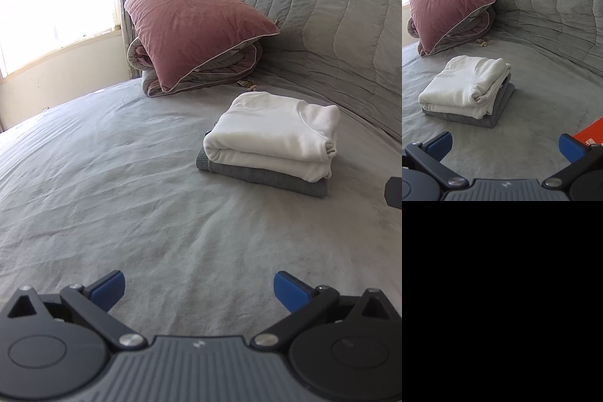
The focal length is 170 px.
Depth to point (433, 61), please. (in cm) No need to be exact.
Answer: 74 centimeters.
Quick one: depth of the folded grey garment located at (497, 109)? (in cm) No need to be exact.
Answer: 34 centimeters.
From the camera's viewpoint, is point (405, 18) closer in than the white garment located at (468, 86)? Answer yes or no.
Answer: No.
